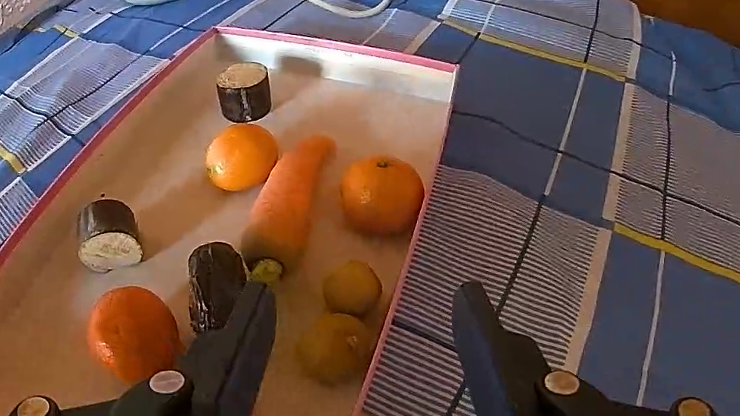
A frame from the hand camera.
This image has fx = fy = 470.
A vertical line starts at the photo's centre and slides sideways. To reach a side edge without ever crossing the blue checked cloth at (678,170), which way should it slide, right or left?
left
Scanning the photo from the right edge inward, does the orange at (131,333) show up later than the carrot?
yes
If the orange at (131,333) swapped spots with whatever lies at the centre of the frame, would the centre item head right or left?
left
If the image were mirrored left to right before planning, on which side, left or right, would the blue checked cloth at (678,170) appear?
left
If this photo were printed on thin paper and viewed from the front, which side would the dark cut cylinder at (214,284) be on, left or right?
left
